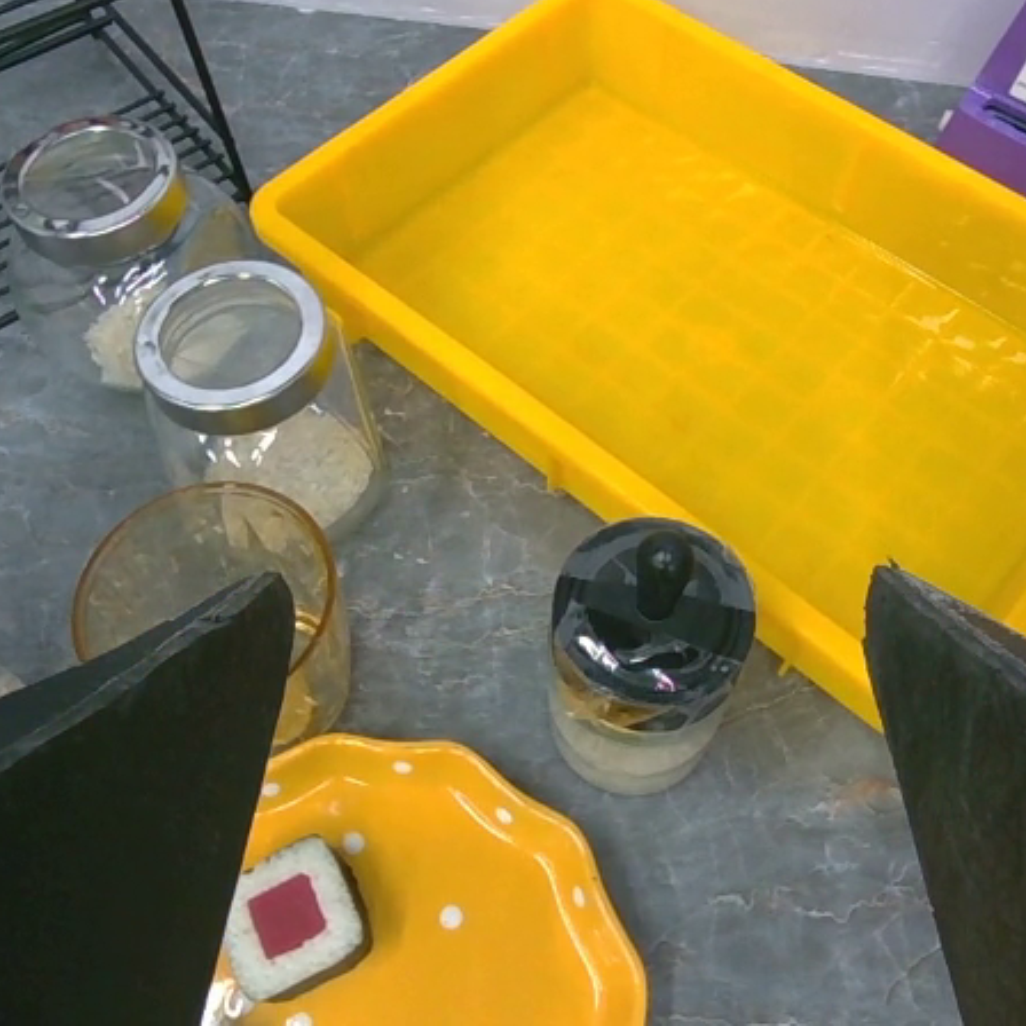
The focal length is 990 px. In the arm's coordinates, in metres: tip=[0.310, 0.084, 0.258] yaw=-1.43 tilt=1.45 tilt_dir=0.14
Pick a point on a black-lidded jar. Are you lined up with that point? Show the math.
Black-lidded jar: pixel (651, 612)
Where the gripper would land if it went straight down: (570, 878)
Error right in the picture ≈ 0.023 m
Error up in the picture ≈ 0.056 m
Picture right, in the arm's axes = (cos(yaw), sin(yaw)) = (cos(-1.43), sin(-1.43)) = (0.140, -0.990)
Picture up, in the arm's axes = (-sin(yaw), cos(yaw)) = (0.990, 0.140)
Move = error right · picture right + error up · picture up = 0.023 · (0.140, -0.990) + 0.056 · (0.990, 0.140) = (0.059, -0.015) m
New position = tip + move = (0.310, 0.084) + (0.059, -0.015) = (0.369, 0.069) m
Distance to move = √(0.059² + (-0.015)²) = 0.061 m
Lined up (within 0.02 m)? 0.061 ≥ 0.02, so no
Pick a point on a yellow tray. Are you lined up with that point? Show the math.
Yellow tray: pixel (800, 349)
Where the gripper would land if it went straight down: (570, 878)
Error right in the picture ≈ 0.110 m
Error up in the picture ≈ 0.245 m
Picture right, in the arm's axes = (cos(yaw), sin(yaw)) = (cos(-1.43), sin(-1.43)) = (0.140, -0.990)
Picture up, in the arm's axes = (-sin(yaw), cos(yaw)) = (0.990, 0.140)
Move = error right · picture right + error up · picture up = 0.110 · (0.140, -0.990) + 0.245 · (0.990, 0.140) = (0.258, -0.075) m
New position = tip + move = (0.310, 0.084) + (0.258, -0.075) = (0.568, 0.009) m
Distance to move = √(0.258² + (-0.075)²) = 0.269 m
Lined up (within 0.02 m)? 0.269 ≥ 0.02, so no
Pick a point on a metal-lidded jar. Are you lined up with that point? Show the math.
Metal-lidded jar: pixel (262, 420)
Where the gripper would land if it went straight down: (570, 878)
Error right in the picture ≈ -0.109 m
Error up in the picture ≈ 0.137 m
Picture right, in the arm's axes = (cos(yaw), sin(yaw)) = (cos(-1.43), sin(-1.43)) = (0.140, -0.990)
Picture up, in the arm's axes = (-sin(yaw), cos(yaw)) = (0.990, 0.140)
Move = error right · picture right + error up · picture up = -0.109 · (0.140, -0.990) + 0.137 · (0.990, 0.140) = (0.120, 0.127) m
New position = tip + move = (0.310, 0.084) + (0.120, 0.127) = (0.430, 0.211) m
Distance to move = √(0.120² + 0.127²) = 0.175 m
Lined up (within 0.02 m)? 0.175 ≥ 0.02, so no
